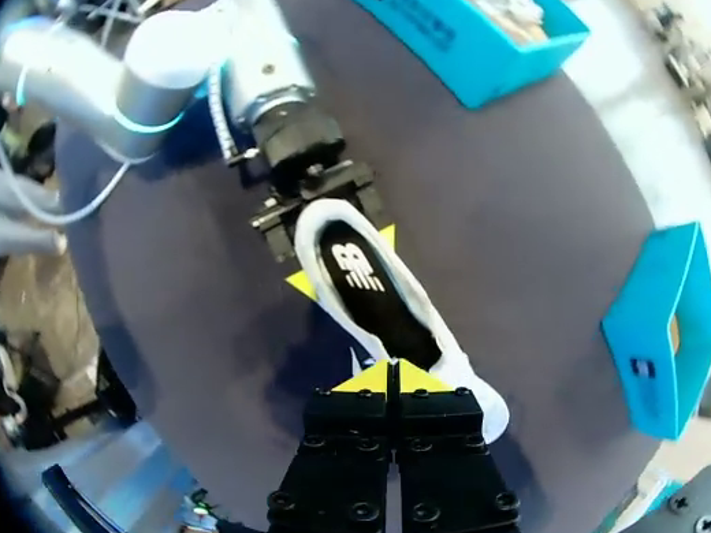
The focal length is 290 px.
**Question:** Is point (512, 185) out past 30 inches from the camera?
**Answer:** nope

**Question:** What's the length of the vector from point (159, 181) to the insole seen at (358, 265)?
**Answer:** around 11.7 inches

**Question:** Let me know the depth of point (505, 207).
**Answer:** around 13.6 inches

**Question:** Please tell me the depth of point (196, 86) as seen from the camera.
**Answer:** around 8.2 inches

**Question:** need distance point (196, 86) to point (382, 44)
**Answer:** around 11.7 inches

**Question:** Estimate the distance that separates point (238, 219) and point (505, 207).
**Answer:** around 13.5 inches

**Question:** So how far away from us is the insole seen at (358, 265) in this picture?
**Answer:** around 11.1 inches

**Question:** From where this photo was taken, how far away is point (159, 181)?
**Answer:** around 12.3 inches

